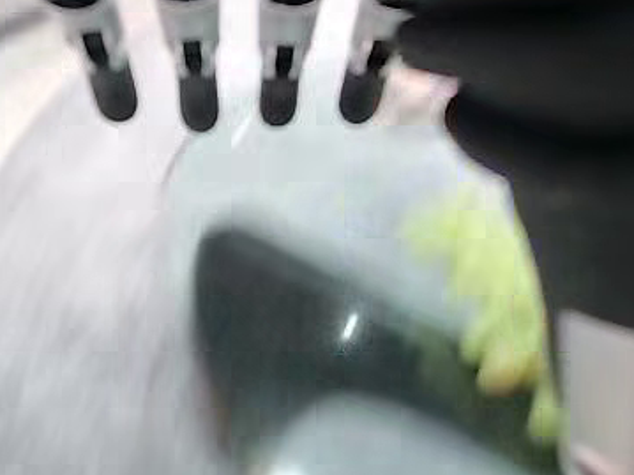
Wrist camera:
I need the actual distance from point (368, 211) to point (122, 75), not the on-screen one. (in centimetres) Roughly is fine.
34

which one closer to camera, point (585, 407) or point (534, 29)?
point (534, 29)

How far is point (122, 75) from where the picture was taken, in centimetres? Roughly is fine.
13

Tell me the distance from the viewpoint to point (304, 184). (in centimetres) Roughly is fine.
47

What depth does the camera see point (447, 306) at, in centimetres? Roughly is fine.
40

